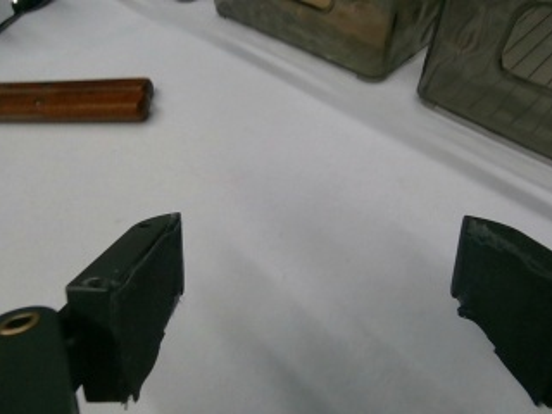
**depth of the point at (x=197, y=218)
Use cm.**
16.4

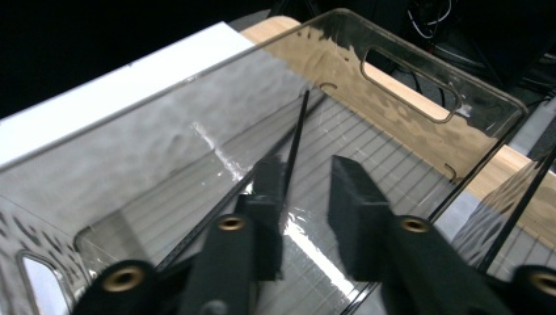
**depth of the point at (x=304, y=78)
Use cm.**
26.5

